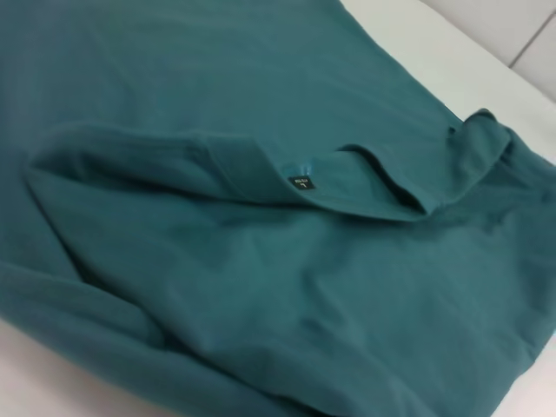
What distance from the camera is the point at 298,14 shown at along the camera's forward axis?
0.58 meters

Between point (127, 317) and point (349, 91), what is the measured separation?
1.108 feet

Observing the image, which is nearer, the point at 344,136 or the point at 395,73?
the point at 344,136

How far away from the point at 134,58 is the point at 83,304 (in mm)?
217

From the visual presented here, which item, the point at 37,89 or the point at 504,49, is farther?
the point at 504,49

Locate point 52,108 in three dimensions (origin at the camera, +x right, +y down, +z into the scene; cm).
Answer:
(-13.1, -6.2, 31.8)

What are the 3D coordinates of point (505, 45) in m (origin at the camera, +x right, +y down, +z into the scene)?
(0.360, -0.258, 0.827)

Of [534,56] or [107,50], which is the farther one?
[534,56]

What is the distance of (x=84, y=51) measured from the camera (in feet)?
1.21

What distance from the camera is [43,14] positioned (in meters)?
0.38

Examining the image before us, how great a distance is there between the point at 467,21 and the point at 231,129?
0.63 meters

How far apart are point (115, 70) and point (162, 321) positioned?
0.20m

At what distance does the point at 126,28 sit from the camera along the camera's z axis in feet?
1.35

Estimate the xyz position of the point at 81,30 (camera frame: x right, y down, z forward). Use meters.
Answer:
(-0.137, -0.130, 0.384)

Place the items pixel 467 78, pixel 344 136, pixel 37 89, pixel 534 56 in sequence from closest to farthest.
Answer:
pixel 37 89, pixel 344 136, pixel 467 78, pixel 534 56

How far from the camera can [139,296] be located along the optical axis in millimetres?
250

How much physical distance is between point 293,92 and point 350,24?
212 millimetres

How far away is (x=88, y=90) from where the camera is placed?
0.34 m

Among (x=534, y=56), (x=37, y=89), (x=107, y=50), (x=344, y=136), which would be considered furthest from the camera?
(x=534, y=56)

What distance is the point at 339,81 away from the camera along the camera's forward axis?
50.9cm

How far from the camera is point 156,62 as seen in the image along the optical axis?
39.9 centimetres

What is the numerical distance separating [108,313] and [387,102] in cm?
36.7

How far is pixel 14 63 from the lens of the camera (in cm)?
32.8
